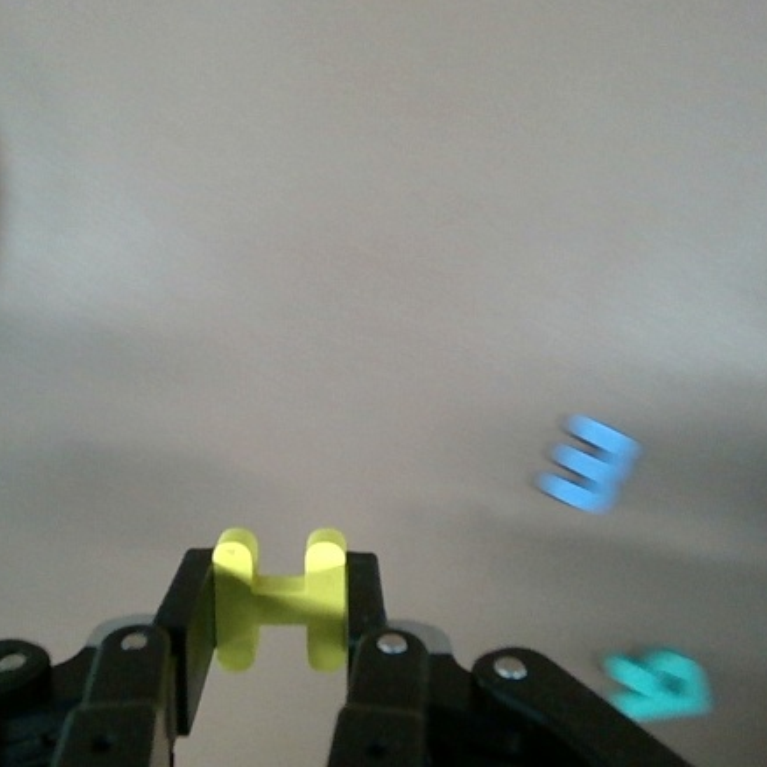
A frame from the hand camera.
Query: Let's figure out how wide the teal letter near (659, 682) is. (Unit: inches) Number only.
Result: 1.4
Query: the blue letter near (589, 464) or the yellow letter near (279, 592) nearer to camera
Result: yellow letter
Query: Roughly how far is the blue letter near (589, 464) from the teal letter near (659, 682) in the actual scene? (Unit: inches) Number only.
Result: 3.8
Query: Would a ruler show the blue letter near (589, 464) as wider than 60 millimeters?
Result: no
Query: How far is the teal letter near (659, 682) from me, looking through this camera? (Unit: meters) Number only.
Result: 0.282
